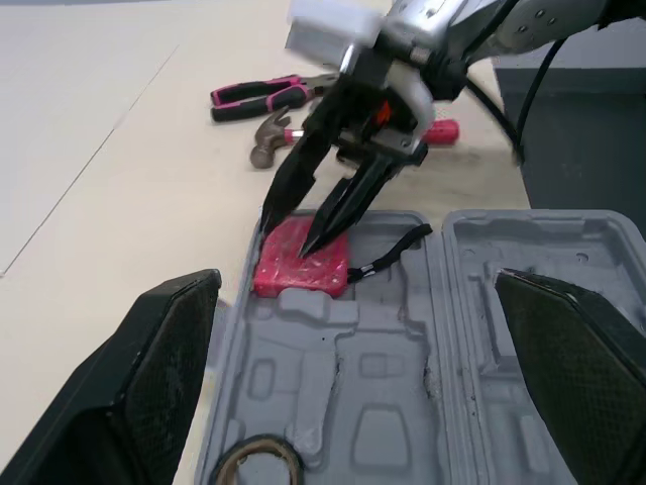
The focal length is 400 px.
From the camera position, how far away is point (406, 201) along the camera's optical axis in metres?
0.302

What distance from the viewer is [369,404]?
0.207 m

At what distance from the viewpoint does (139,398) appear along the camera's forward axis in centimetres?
5.9

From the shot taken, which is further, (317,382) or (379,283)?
(379,283)

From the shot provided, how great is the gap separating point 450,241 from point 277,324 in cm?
12.0

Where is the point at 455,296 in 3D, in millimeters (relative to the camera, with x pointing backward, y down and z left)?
(-228, 29, -75)

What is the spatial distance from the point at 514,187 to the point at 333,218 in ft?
0.511

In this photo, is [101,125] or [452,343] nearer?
[452,343]

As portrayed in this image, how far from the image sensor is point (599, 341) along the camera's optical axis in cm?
6.5

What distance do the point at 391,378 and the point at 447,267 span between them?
7.5 centimetres

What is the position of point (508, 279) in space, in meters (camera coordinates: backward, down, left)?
(-0.096, 0.008, -0.044)

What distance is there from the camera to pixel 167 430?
0.068 m

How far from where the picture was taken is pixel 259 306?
0.248m

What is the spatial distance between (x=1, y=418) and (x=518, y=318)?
284mm

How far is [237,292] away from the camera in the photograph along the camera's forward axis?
0.802ft

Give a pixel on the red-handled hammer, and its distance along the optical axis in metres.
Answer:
(272, 140), 0.352 metres

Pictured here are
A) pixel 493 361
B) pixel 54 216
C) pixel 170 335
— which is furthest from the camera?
pixel 54 216

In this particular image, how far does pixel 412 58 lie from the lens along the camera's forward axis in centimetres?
17.3
